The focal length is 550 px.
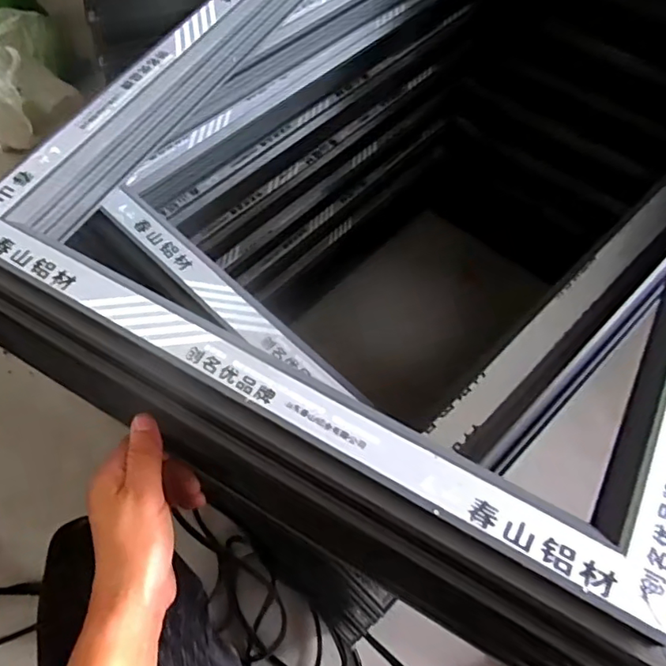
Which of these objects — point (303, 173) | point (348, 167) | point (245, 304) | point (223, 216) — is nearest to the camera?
point (245, 304)

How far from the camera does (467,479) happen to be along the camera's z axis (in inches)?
11.86

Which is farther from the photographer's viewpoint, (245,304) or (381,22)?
(381,22)

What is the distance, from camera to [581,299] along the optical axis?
471 millimetres

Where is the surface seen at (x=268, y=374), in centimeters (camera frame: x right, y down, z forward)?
(-4.2, 2.4, 32.0)

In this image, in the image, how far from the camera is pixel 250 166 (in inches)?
30.17

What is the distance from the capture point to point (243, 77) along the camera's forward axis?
0.638 meters

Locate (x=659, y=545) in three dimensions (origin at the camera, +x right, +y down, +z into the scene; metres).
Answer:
(0.152, 0.103, 0.300)

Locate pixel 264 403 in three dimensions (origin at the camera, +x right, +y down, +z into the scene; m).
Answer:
(-0.043, 0.040, 0.311)

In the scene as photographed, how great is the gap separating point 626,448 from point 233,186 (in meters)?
0.583

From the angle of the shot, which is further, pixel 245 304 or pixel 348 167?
pixel 348 167

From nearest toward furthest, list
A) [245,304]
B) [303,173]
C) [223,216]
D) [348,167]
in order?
[245,304]
[223,216]
[303,173]
[348,167]

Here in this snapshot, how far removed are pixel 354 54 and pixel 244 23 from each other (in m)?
0.273

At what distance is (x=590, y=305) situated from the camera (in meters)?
0.468

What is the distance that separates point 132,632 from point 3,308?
24.4cm

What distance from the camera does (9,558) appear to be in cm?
83.8

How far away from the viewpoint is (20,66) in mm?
1200

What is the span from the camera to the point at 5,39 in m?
1.231

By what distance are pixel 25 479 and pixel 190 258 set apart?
31.94 inches

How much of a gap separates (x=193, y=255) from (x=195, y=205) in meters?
0.284

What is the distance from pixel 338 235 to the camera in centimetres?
111.3

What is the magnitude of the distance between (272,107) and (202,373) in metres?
0.523
